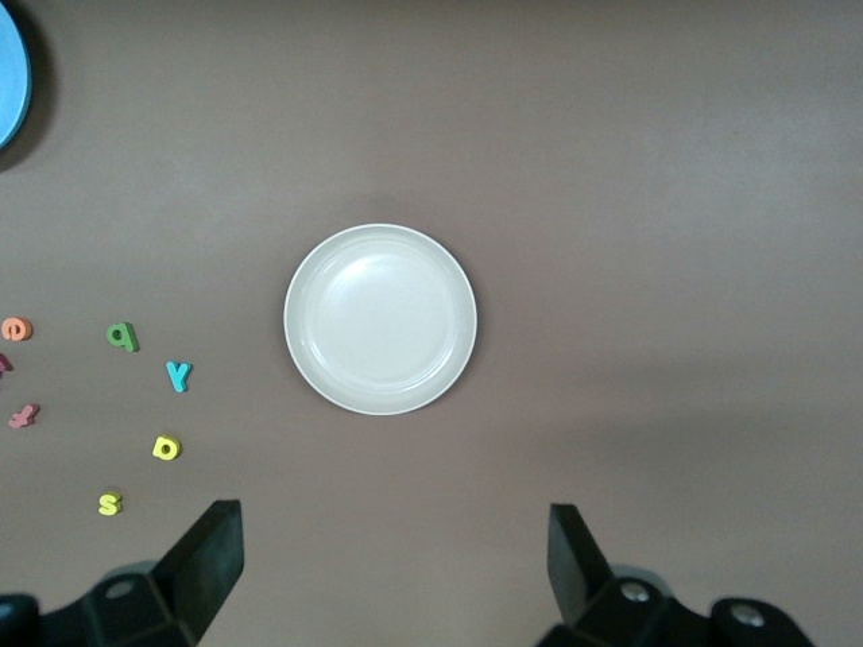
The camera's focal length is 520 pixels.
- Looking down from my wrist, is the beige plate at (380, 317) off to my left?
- yes
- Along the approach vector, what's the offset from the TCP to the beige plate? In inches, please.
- 15.7 in
